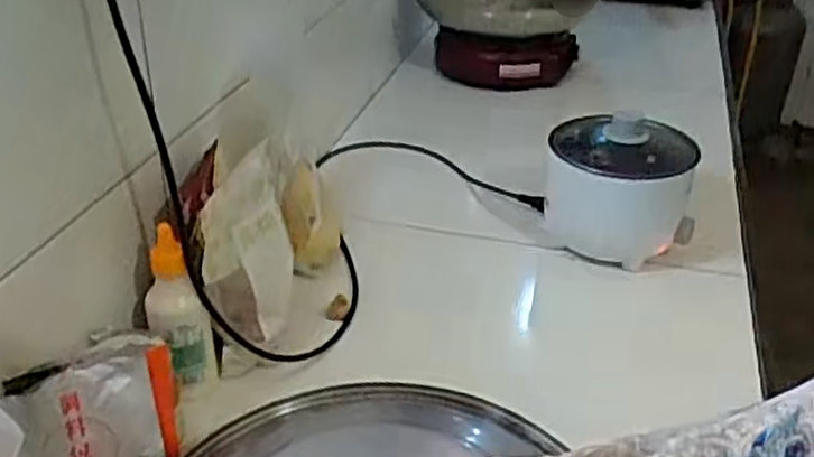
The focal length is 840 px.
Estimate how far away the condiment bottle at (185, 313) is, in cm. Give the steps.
Edges: (156, 226), (217, 375)
True size ≈ 14.7 cm
Size in the image = √((217 − 156)² + (375 − 226)²) = 161 px
Depth = focal length × true size / size in the image = 840 × 14.7 / 161 = 76.7 cm
